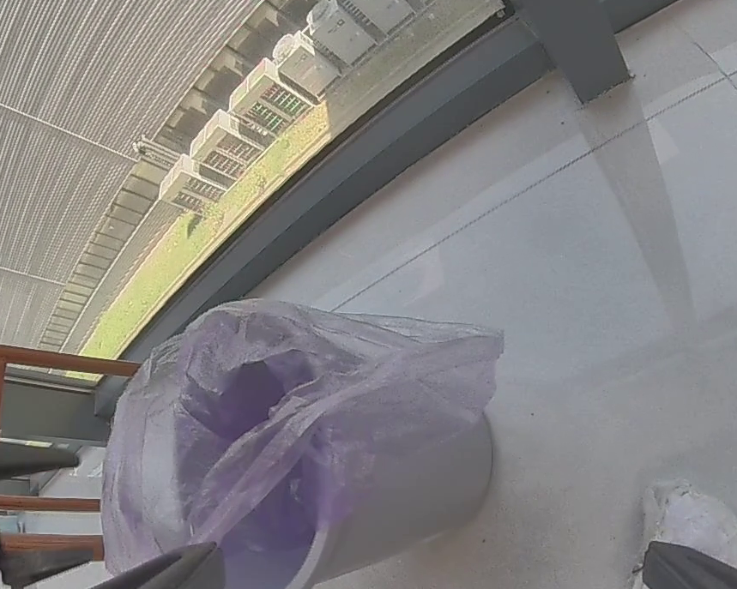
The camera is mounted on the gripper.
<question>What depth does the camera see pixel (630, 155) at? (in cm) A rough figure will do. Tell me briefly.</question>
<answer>About 39 centimetres.</answer>
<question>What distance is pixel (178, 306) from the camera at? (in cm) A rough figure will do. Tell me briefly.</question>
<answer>Maybe 89 centimetres.</answer>
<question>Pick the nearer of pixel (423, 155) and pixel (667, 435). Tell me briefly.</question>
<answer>Pixel (667, 435), by the look of it.</answer>
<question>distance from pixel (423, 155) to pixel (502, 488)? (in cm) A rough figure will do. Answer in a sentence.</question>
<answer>I get 42 centimetres.</answer>
